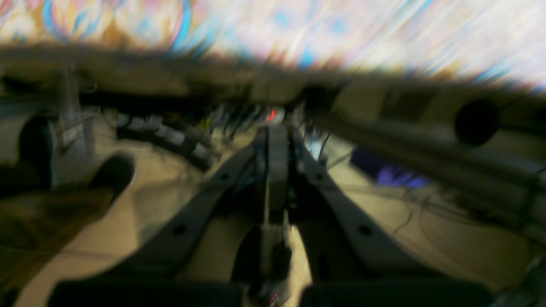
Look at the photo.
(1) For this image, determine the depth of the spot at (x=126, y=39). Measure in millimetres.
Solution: 144
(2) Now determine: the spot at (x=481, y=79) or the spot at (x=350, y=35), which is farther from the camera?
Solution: spot at (x=481, y=79)
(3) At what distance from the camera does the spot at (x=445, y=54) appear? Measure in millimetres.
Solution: 180
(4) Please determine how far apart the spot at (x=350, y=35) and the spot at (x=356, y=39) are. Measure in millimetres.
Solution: 5
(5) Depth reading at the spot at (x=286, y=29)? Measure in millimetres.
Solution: 153
